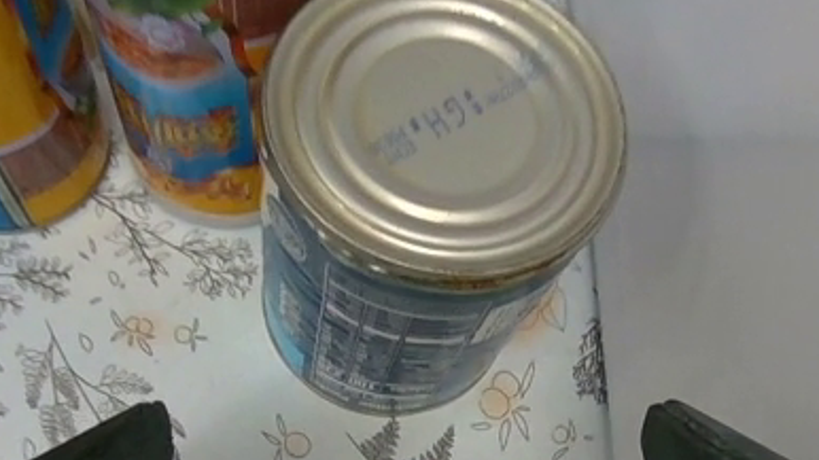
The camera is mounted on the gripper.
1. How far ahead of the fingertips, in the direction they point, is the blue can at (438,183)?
5.5 cm
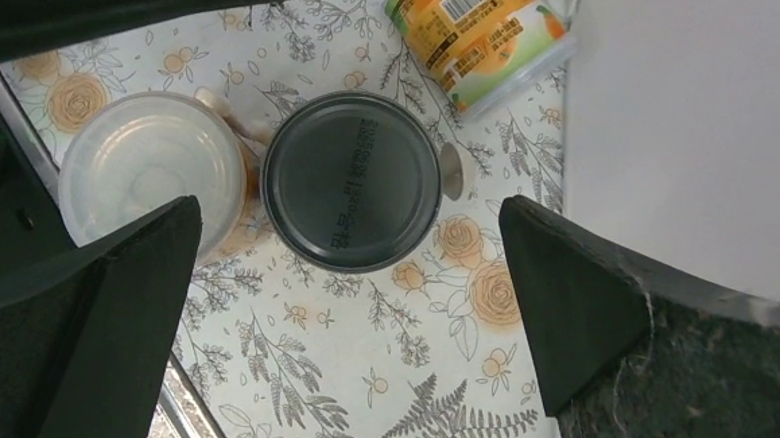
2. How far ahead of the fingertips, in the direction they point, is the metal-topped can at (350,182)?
2.8 cm
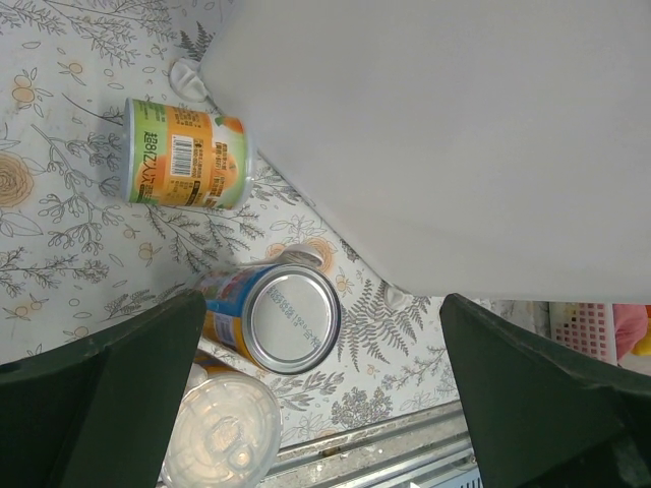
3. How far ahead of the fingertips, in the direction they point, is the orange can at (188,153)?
14.3 cm
